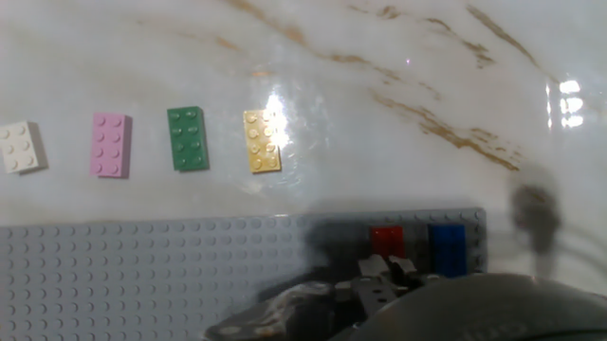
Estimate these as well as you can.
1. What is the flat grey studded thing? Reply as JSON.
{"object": "toy brick baseplate"}
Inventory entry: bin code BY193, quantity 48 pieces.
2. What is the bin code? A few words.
Bin code BY193
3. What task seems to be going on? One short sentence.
A gripper seems to be placing toy building bricks onto a grey studded baseplate.
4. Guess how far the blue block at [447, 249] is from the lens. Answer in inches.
8.7 inches
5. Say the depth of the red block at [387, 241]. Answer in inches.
8.8 inches
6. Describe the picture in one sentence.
White, pink, green and yellow toy bricks lie in a row on a marble-look surface, above a grey studded baseplate where a gripper is near a red brick and a blue brick.
